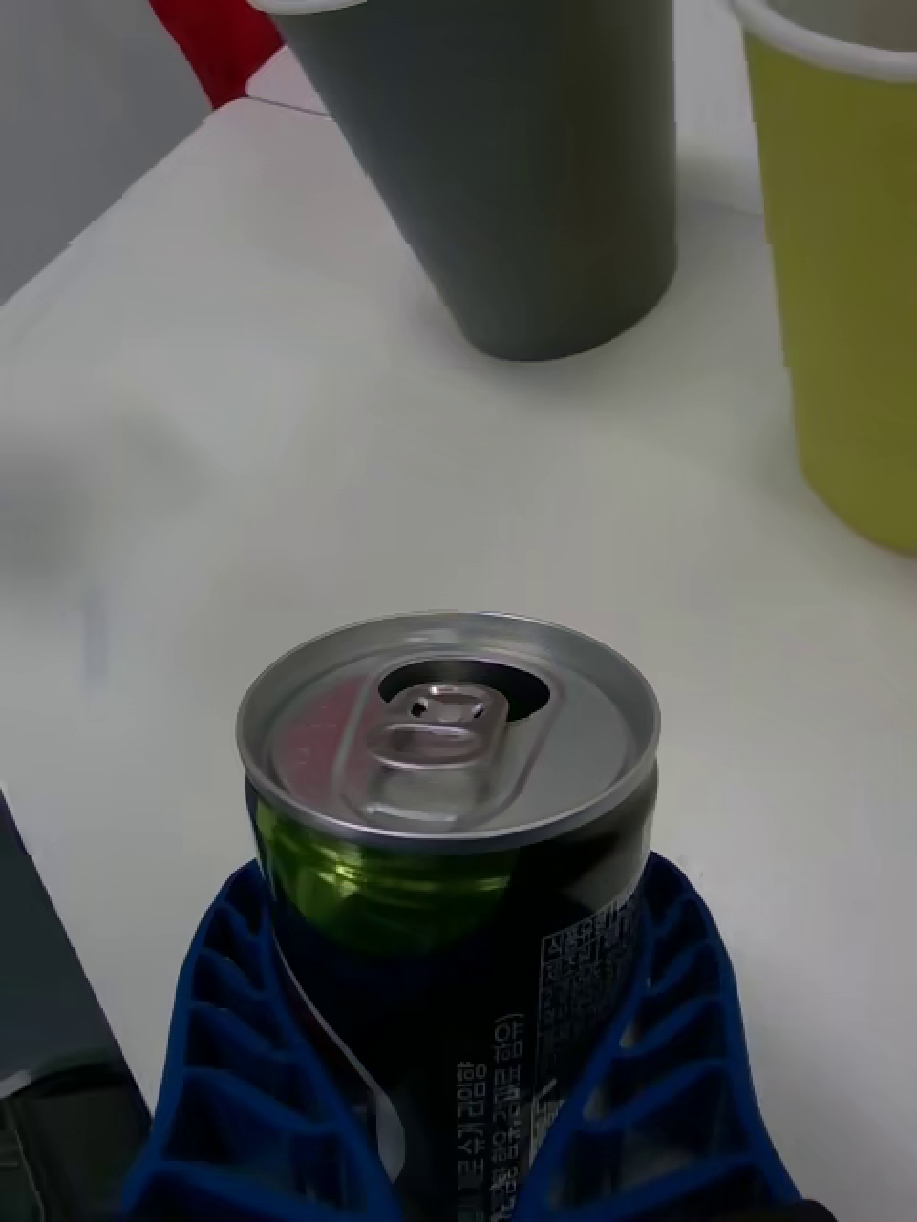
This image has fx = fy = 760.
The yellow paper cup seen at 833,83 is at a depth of 0.176 m.
